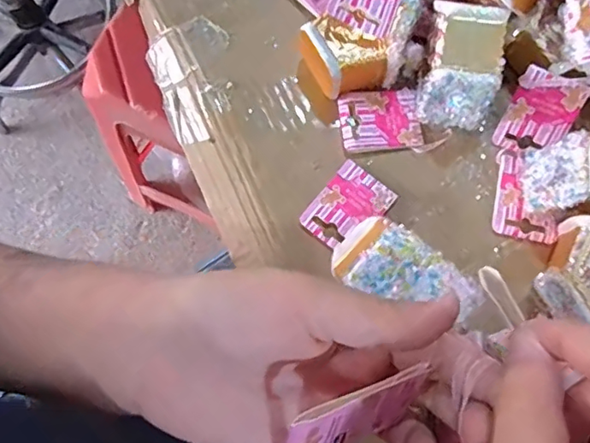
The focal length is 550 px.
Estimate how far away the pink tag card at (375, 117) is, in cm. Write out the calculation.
Edge pixels: (340, 131), (420, 123)
Real size ≈ 6.0 cm
Size in pixels = √((420 − 340)² + (131 − 123)²) = 80 px
Depth = focal length × real size / size in pixels = 550 × 6.0 / 80 = 41.2 cm
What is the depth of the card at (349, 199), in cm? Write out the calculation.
Edge pixels: (373, 176), (319, 241)
Real size ≈ 6.1 cm
Size in pixels = √((373 − 319)² + (241 − 176)²) = 85 px
Depth = focal length × real size / size in pixels = 550 × 6.1 / 85 = 39.5 cm
